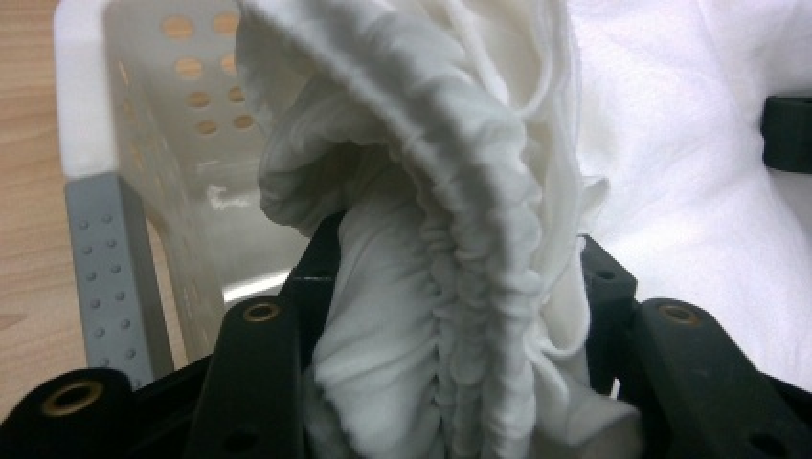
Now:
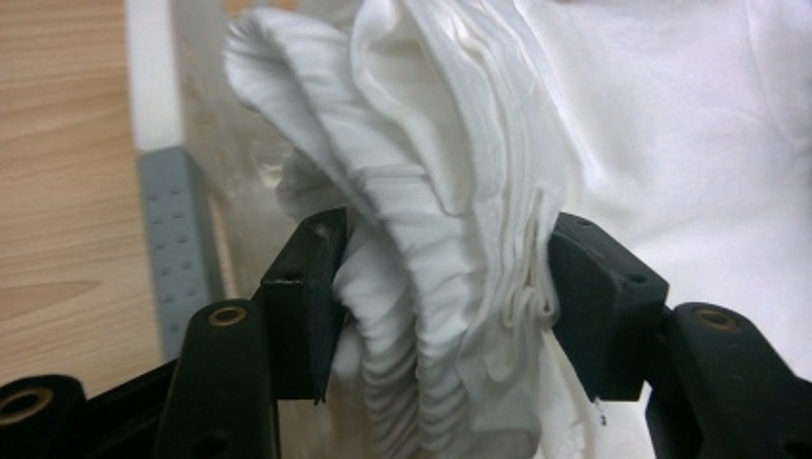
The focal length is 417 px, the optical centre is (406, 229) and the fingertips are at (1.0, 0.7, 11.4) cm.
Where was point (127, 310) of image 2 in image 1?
[56, 345]
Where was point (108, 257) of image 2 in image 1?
[34, 288]
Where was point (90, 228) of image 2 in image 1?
[14, 258]
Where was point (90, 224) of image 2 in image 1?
[14, 253]
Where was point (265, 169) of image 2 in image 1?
[213, 191]
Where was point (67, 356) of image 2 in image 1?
out of view
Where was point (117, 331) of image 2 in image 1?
[45, 368]
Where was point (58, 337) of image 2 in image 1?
out of view
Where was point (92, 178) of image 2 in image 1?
[18, 204]
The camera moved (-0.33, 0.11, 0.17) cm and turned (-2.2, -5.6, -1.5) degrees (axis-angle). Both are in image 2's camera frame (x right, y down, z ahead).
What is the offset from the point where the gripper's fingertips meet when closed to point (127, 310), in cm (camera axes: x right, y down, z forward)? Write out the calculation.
Same point in image 1: (56, 345)
Lens distortion: small
Corrected for the turn = (56, 345) rotated by (2.2, 5.6, 1.5) degrees = (121, 312)
Shift in x = 121 - 127 = -6 px, too small to triangulate
Depth by eye ~ 15.7 cm
Right of the camera = (x - centre x) * depth / focal length = (127 - 406) * 15.7 / 417 = -10.5 cm
Down from the camera = (y - centre y) * depth / focal length = (310 - 229) * 15.7 / 417 = 3.0 cm
From the fingertips = (right, down, depth) - fingertips = (-10.5, 3.0, 15.7) - (1.0, 0.7, 11.4) = (-11.5, 2.3, 4.3) cm
Between the fingers? no
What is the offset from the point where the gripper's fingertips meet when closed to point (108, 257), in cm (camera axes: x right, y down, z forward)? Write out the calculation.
Same point in image 1: (34, 288)
Lens distortion: small
Corrected for the turn = (34, 288) rotated by (2.2, 5.6, 1.5) degrees = (102, 259)
Shift in x = 102 - 108 = -6 px, too small to triangulate
Depth by eye ~ 16.4 cm
Right of the camera ~ -11.9 cm
Down from the camera ~ 1.1 cm
From the fingertips = (right, down, depth) - fingertips = (-11.9, 1.1, 16.4) - (1.0, 0.7, 11.4) = (-12.9, 0.4, 5.0) cm
Between the fingers? no
